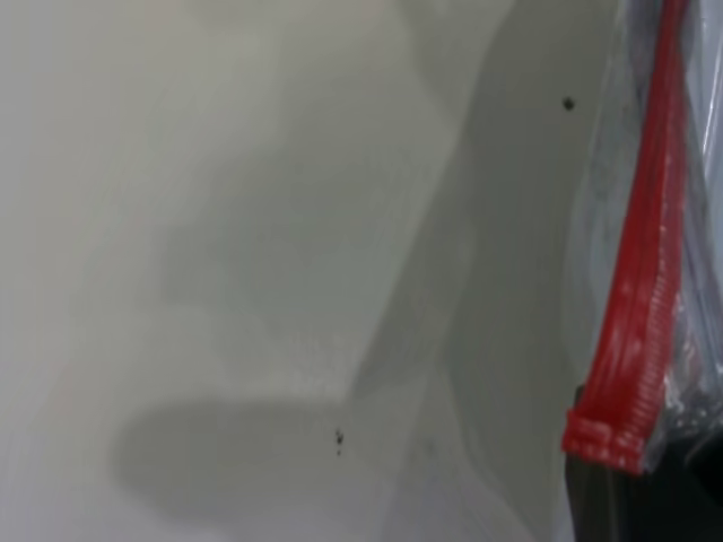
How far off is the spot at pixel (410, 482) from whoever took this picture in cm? 21.3
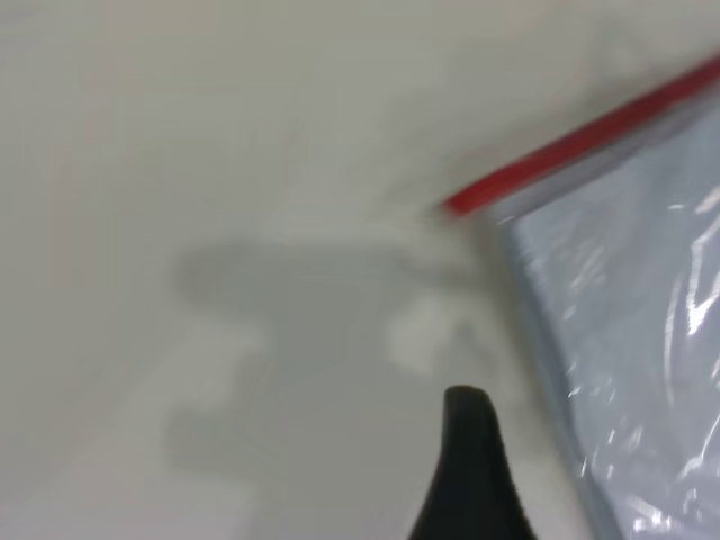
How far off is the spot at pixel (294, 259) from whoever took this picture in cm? 28.6
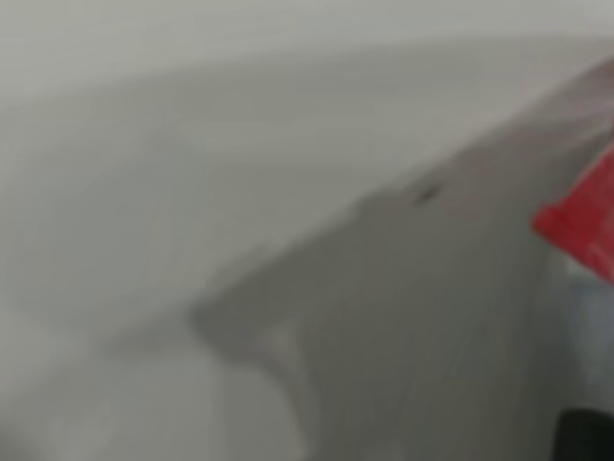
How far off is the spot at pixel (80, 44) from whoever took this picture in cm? 14.0
